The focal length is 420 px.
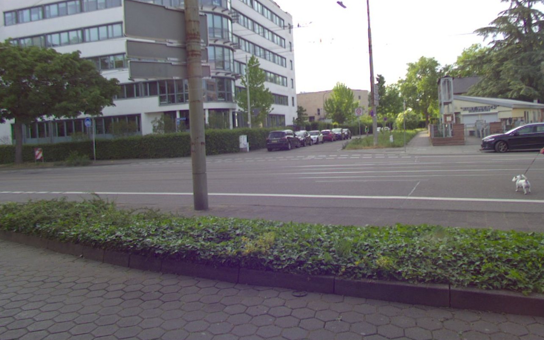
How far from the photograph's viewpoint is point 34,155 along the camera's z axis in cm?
3753

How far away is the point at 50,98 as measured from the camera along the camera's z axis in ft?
101

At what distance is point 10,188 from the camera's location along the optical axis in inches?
734

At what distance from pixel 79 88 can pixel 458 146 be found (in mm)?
27270

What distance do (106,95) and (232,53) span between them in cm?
1524

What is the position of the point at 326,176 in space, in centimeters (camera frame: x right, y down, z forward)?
(200, 21, 1553)

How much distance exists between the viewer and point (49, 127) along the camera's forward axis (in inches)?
1853

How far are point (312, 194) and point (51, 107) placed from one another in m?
26.7

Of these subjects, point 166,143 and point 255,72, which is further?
point 255,72

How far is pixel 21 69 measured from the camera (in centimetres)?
2959

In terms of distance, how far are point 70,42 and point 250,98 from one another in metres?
21.1

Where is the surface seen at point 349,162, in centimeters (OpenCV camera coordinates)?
(386, -35, 2089)

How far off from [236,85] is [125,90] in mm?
12542

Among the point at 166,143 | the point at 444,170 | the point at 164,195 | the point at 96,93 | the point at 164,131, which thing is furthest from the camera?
the point at 164,131

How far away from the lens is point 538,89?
2692 inches

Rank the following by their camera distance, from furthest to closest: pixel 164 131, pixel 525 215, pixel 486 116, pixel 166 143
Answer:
pixel 486 116 > pixel 164 131 > pixel 166 143 > pixel 525 215

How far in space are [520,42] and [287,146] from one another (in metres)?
56.9

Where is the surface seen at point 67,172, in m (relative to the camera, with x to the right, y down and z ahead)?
(-12.49, 0.09, 26.34)

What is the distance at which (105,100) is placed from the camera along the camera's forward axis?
33.6 meters

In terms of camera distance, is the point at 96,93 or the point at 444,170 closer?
the point at 444,170

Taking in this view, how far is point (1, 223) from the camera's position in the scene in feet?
24.5

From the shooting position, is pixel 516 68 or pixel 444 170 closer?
pixel 444 170

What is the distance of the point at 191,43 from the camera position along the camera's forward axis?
29.9ft
